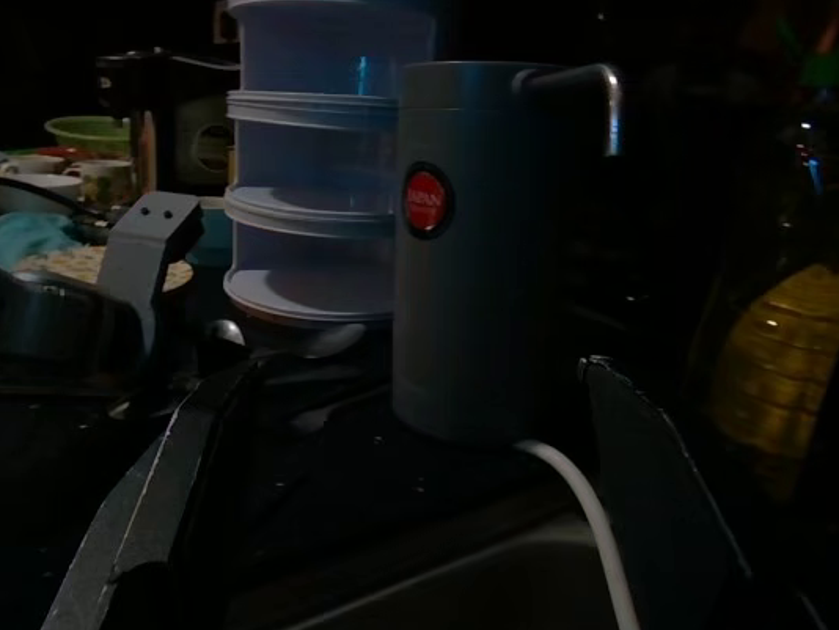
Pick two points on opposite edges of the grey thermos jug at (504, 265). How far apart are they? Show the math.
Actual size ≈ 23.2 cm
Opposite edges: (499, 443), (511, 63)
Apparent size = √((511 - 499)² + (443 - 63)²) = 380 px
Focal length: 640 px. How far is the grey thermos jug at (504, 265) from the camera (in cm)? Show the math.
Depth = focal length × actual size / apparent size = 640 × 23.2 / 380 = 39.1 cm
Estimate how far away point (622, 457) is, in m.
0.09
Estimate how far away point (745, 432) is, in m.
0.39
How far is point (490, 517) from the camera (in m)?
0.38
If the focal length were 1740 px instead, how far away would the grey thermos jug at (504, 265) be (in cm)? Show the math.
Depth = focal length × actual size / apparent size = 1740 × 23.2 / 380 = 106.2 cm
